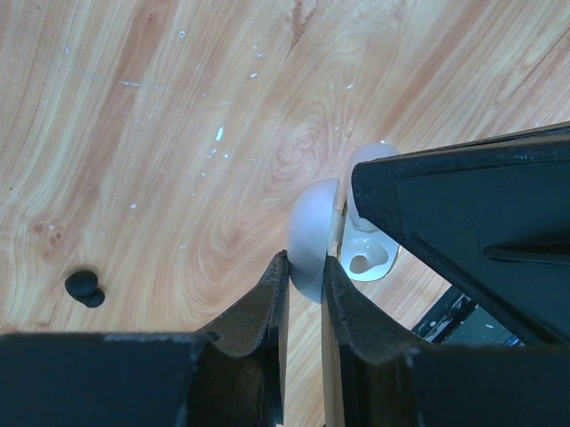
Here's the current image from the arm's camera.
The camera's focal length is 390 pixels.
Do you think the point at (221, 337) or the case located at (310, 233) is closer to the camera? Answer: The point at (221, 337)
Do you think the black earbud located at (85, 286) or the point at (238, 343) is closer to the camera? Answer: The point at (238, 343)
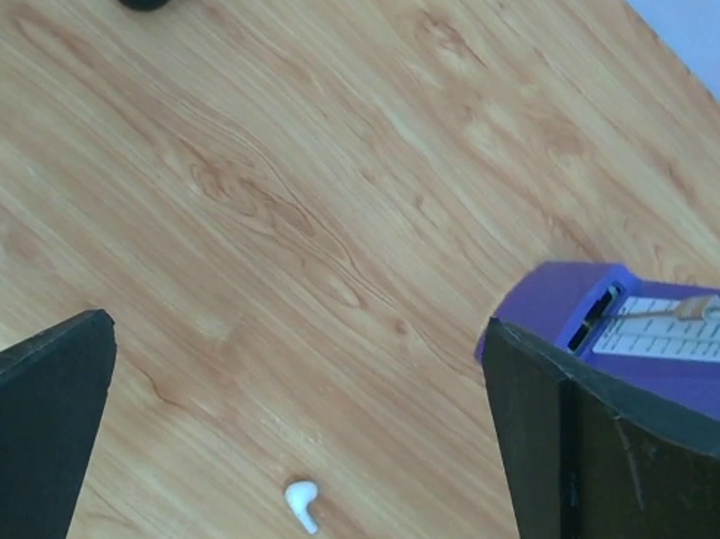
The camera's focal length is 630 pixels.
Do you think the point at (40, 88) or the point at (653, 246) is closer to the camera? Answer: The point at (40, 88)
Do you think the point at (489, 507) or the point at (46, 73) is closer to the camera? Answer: The point at (46, 73)
